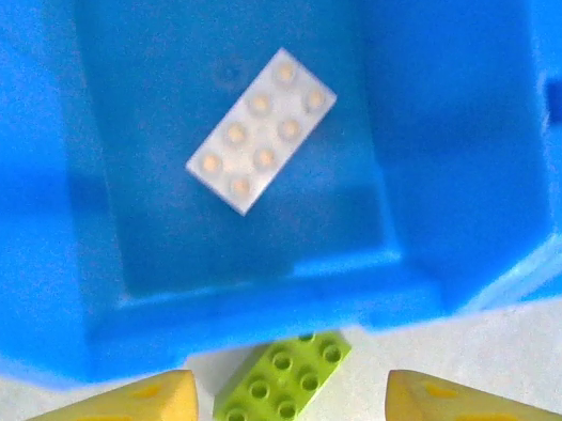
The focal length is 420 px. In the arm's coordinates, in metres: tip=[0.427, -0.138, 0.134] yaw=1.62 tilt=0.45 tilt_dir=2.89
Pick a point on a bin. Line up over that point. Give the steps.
Bin: pixel (16, 213)
Spot straight below the gripper: (267, 330)
Gap right in the picture ≈ -0.069 m
Gap up in the picture ≈ 0.040 m
Picture right, in the arm's axes = (cos(yaw), sin(yaw)) = (cos(1.62), sin(1.62)) = (-0.049, 0.999)
Picture up, in the arm's axes = (-sin(yaw), cos(yaw)) = (-0.999, -0.049)
Move = gap right × picture right + gap up × picture up = -0.069 × (-0.049, 0.999) + 0.040 × (-0.999, -0.049) = (-0.037, -0.071) m
Target = tip + move = (0.427, -0.138) + (-0.037, -0.071) = (0.390, -0.209) m
Length of the move = √((-0.037)² + (-0.071)²) = 0.080 m
Lined up before the move (within 0.02 m)? 0.080 ≥ 0.02, so no
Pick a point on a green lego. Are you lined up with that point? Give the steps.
Green lego: pixel (284, 394)
Spot straight below the gripper: (267, 330)
Gap right in the picture ≈ 0.010 m
Gap up in the picture ≈ -0.040 m
Picture right, in the arm's axes = (cos(yaw), sin(yaw)) = (cos(1.62), sin(1.62)) = (-0.049, 0.999)
Picture up, in the arm's axes = (-sin(yaw), cos(yaw)) = (-0.999, -0.049)
Move = gap right × picture right + gap up × picture up = 0.010 × (-0.049, 0.999) + (-0.040) × (-0.999, -0.049) = (0.039, 0.012) m
Target = tip + move = (0.427, -0.138) + (0.039, 0.012) = (0.466, -0.126) m
Length of the move = √(0.039² + 0.012²) = 0.041 m
Lined up (within 0.02 m)? 0.041 ≥ 0.02, so no
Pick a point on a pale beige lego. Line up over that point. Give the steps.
Pale beige lego: pixel (263, 131)
Spot straight below the gripper: (267, 330)
Gap right in the picture ≈ 0.002 m
Gap up in the picture ≈ 0.075 m
Picture right, in the arm's axes = (cos(yaw), sin(yaw)) = (cos(1.62), sin(1.62)) = (-0.049, 0.999)
Picture up, in the arm's axes = (-sin(yaw), cos(yaw)) = (-0.999, -0.049)
Move = gap right × picture right + gap up × picture up = 0.002 × (-0.049, 0.999) + 0.075 × (-0.999, -0.049) = (-0.075, -0.002) m
Target = tip + move = (0.427, -0.138) + (-0.075, -0.002) = (0.352, -0.140) m
Length of the move = √((-0.075)² + (-0.002)²) = 0.075 m
Lined up before the move (within 0.02 m)? 0.075 ≥ 0.02, so no
